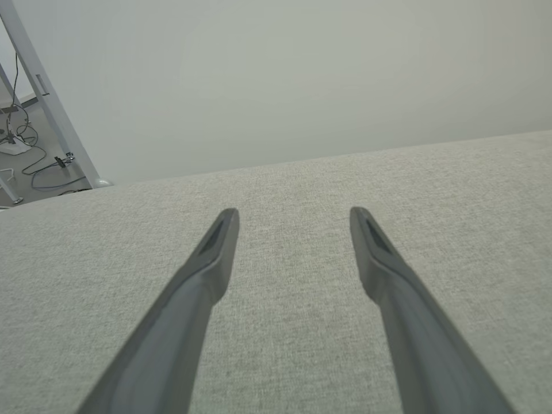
the spot at pixel (117, 24) vs the spot at pixel (8, 333) nearer: spot at pixel (8, 333)
farthest of the spot at pixel (313, 352) and the spot at pixel (407, 390): spot at pixel (313, 352)
Euclidean distance the spot at pixel (407, 390) to the spot at pixel (117, 24) (inches): 21.6
range to the spot at pixel (144, 26) (inches): 16.4
measured depth of the spot at pixel (372, 57) (inches): 17.6
the spot at pixel (193, 163) observed depth (inches): 22.1
est. distance the spot at pixel (144, 26) to the spot at pixel (8, 333) (inches): 17.1
Euclidean distance the spot at pixel (372, 57) to the spot at pixel (193, 163) (inches): 14.9
